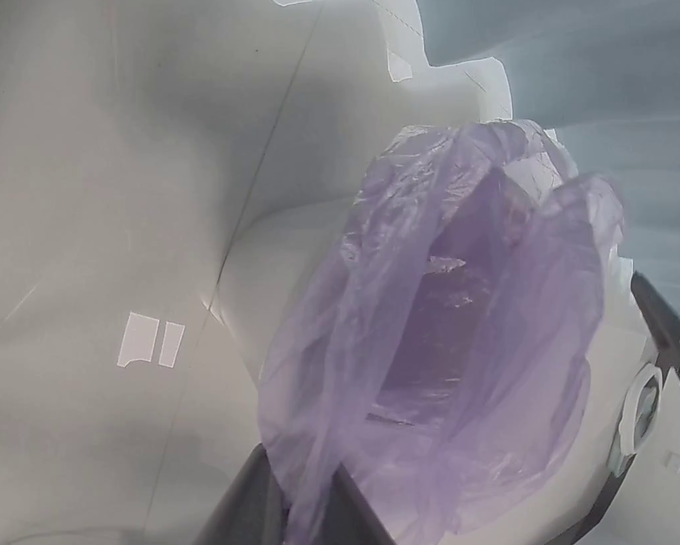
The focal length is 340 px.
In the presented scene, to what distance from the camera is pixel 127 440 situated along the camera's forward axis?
319 millimetres

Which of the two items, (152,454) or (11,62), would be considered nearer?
(11,62)

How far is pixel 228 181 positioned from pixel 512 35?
34.5cm

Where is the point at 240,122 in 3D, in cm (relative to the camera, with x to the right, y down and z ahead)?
(-10.0, -15.8, 33.2)

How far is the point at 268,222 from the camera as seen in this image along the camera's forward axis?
341 millimetres

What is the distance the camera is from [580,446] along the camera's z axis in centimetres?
102.1

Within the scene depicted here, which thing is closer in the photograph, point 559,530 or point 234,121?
point 234,121

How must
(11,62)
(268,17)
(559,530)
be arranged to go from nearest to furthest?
(11,62) < (268,17) < (559,530)

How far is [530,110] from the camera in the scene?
484 mm

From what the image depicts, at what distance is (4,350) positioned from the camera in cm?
24.4

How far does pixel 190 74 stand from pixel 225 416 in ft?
1.242

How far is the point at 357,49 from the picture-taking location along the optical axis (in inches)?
15.15

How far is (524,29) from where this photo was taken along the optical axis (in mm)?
294

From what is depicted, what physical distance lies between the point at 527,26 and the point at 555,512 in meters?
1.569

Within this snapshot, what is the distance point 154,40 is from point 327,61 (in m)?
0.196

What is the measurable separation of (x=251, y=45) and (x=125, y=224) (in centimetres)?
23.4

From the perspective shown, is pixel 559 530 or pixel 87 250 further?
pixel 559 530

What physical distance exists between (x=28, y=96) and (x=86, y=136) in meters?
0.074

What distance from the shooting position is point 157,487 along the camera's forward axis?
34.1 centimetres

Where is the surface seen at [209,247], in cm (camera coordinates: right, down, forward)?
(-13.4, -2.6, 33.8)

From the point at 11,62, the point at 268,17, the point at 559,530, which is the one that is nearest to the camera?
the point at 11,62

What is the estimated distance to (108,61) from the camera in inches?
10.02

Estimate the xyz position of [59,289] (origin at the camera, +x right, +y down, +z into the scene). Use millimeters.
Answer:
(-271, 19, 268)
